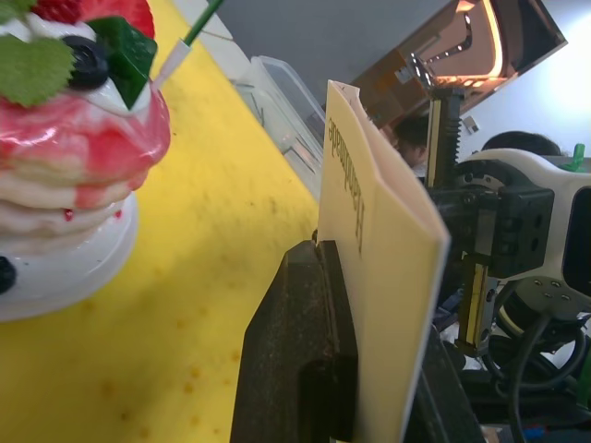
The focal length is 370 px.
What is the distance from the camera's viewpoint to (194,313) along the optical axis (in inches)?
7.60

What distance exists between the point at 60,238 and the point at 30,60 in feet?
0.218

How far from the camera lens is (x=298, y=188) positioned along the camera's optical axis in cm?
41.4

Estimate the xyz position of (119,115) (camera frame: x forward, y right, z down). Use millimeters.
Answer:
(121, -60, -35)

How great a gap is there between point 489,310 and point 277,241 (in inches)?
7.22

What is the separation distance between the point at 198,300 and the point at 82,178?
107mm

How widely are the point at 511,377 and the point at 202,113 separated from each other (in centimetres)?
31.5

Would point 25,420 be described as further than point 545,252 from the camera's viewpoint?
No

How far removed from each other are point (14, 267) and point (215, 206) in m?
0.151

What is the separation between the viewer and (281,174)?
0.397 metres

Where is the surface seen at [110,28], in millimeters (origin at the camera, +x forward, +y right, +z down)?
(110, -58, -59)

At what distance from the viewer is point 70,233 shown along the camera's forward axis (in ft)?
0.444

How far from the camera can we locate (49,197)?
0.365 feet

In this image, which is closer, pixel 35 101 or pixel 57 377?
pixel 35 101

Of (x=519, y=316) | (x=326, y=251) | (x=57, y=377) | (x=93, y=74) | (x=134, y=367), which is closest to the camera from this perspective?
(x=326, y=251)

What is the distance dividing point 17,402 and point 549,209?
205 mm

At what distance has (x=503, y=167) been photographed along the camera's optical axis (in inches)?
6.43

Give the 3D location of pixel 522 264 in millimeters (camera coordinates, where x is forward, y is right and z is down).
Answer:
(148, 90, 18)

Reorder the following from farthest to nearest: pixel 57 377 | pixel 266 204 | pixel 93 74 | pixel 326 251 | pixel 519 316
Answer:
pixel 266 204 > pixel 519 316 > pixel 57 377 > pixel 93 74 > pixel 326 251

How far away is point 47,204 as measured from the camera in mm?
113

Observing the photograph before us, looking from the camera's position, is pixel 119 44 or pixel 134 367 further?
pixel 134 367

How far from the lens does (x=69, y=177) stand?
108mm

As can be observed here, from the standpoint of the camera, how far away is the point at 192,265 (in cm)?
21.2
